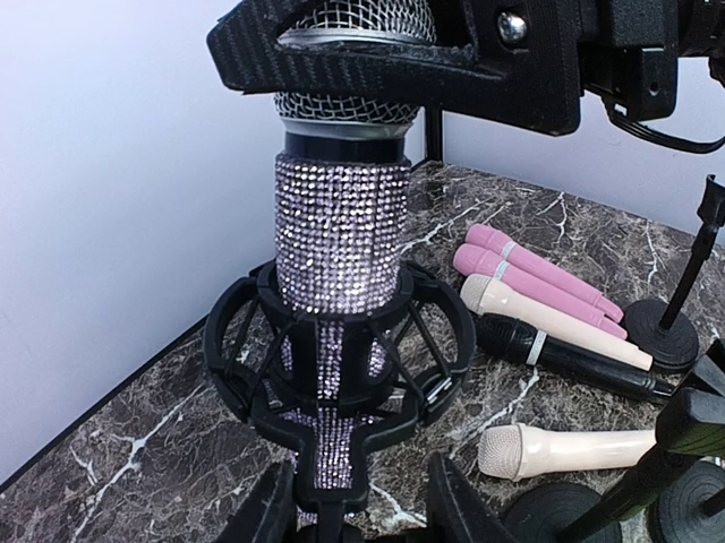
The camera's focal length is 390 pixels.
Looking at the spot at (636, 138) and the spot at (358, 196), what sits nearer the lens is the spot at (358, 196).
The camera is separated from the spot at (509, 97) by 0.069 metres.
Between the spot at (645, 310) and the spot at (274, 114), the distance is 0.548 metres.
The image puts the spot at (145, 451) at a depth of 0.334 metres.
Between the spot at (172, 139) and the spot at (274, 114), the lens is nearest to the spot at (172, 139).
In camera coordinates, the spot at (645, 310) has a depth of 0.377 metres.
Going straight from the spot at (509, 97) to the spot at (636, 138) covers 0.727 metres.
